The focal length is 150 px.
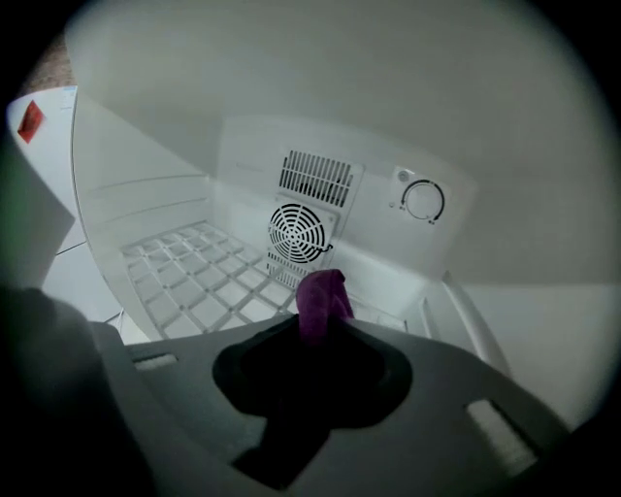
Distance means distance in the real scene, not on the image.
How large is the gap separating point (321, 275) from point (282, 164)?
0.412 ft

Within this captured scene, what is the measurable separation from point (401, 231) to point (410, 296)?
73 mm

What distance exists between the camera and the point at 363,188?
0.419 ft

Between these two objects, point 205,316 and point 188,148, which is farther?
point 205,316

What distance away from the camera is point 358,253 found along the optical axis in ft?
0.501

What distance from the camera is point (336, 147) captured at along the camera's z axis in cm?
12.3

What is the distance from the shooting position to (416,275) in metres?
0.133

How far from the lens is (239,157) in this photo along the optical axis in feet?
0.550

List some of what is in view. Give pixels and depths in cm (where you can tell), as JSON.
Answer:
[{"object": "white wire shelf", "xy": [199, 278]}, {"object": "thermostat dial", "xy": [423, 200], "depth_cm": 11.1}, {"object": "purple cloth", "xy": [324, 299], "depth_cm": 10.3}, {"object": "round fan grille", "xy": [300, 234], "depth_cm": 17.0}]

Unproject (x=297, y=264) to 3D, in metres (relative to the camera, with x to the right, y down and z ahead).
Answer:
(-0.020, 0.024, 0.192)

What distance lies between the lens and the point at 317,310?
99 millimetres

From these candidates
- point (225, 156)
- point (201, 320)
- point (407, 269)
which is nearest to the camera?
point (407, 269)

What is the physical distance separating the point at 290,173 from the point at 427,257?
6.54 inches

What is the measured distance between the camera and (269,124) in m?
0.136

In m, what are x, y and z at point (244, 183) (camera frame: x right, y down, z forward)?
(-0.092, -0.083, 0.179)

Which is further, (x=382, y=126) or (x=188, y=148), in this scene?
(x=188, y=148)

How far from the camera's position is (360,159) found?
0.391ft

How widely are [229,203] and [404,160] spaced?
0.226 m
